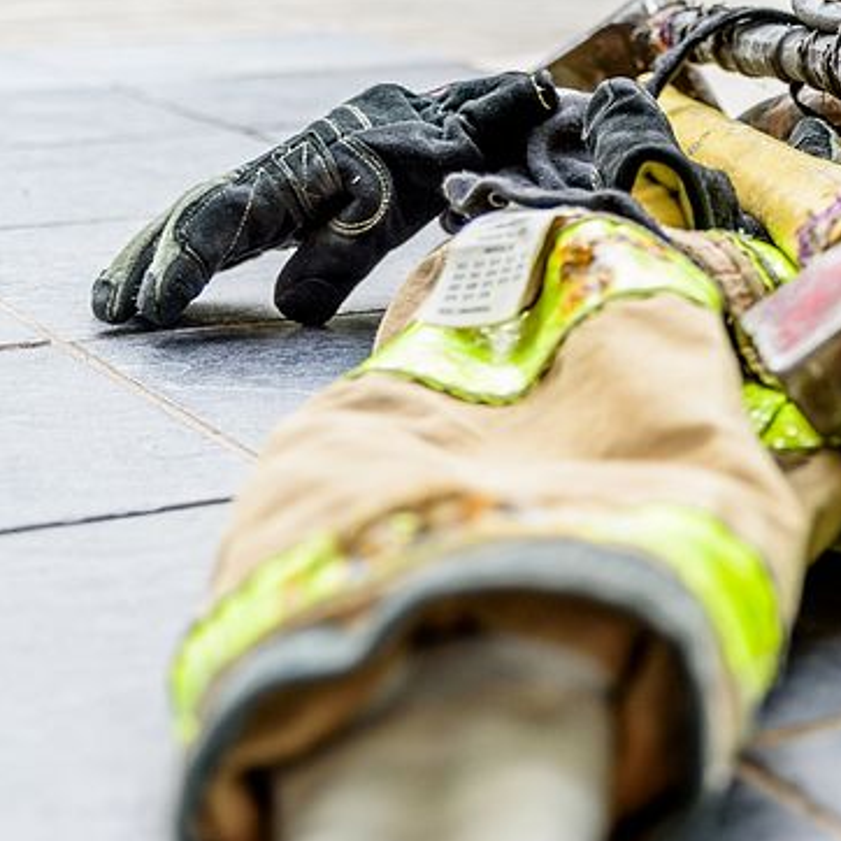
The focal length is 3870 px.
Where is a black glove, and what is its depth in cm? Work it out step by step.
Location: (326, 198)
Endpoints: (98, 310), (554, 91)
Span in the image = √((554 − 98)² + (310 − 91)²) = 506 px
Physical span ≈ 23.1 cm
Depth = focal length × physical span / span in the image = 3870 × 23.1 / 506 = 176.7 cm
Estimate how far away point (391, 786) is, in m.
1.179
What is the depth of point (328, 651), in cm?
119.0
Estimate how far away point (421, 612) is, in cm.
119.7
